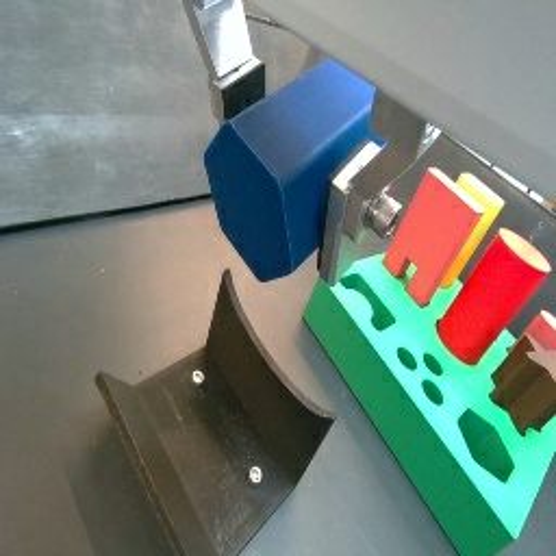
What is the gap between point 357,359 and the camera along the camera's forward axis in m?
0.338

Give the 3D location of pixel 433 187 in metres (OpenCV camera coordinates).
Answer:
(0.175, -0.074, 0.366)

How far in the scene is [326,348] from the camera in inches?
14.47

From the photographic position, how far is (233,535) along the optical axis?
224 millimetres

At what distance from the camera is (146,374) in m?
0.279

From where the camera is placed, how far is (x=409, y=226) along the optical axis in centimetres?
39.2

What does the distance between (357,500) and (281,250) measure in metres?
0.217

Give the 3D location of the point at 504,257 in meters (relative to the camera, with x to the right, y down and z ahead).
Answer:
(0.216, -0.014, 0.311)

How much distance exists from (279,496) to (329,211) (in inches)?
7.38

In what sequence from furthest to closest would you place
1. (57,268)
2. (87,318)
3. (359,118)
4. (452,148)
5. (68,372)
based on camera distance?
(452,148) → (57,268) → (87,318) → (68,372) → (359,118)

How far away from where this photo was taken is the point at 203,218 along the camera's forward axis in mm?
437

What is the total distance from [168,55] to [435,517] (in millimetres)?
488

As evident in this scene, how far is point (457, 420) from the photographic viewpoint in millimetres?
301

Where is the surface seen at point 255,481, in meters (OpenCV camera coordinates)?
(-0.012, 0.111, 0.245)

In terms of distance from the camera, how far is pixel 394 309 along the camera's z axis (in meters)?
0.371

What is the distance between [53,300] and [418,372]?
0.333 m

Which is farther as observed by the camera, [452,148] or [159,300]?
[452,148]

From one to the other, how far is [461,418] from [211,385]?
0.781 feet

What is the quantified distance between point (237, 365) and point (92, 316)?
13.2 centimetres

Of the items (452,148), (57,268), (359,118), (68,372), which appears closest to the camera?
(359,118)

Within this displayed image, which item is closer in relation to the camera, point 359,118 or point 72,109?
point 359,118

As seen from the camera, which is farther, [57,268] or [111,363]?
[57,268]

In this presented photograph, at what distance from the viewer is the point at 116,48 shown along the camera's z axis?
0.392 metres
